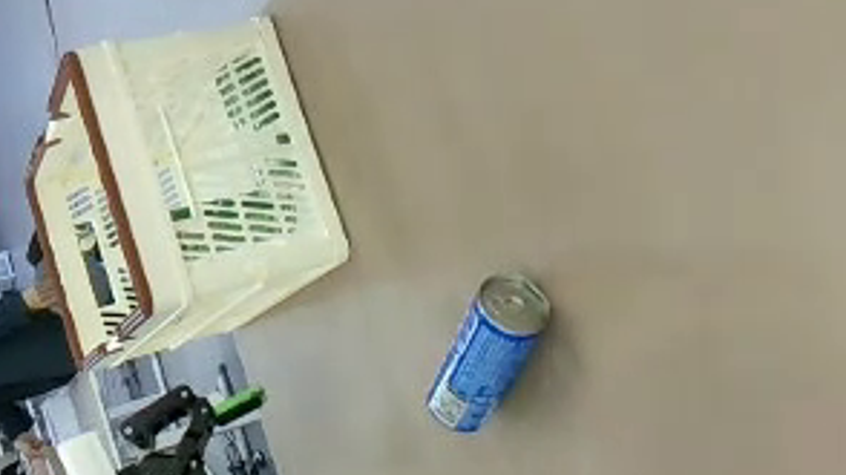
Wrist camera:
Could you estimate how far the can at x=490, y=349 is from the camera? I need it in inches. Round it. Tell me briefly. The z-distance from the camera to the can at x=490, y=349 is 28 inches.
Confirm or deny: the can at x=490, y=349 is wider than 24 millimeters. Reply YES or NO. YES
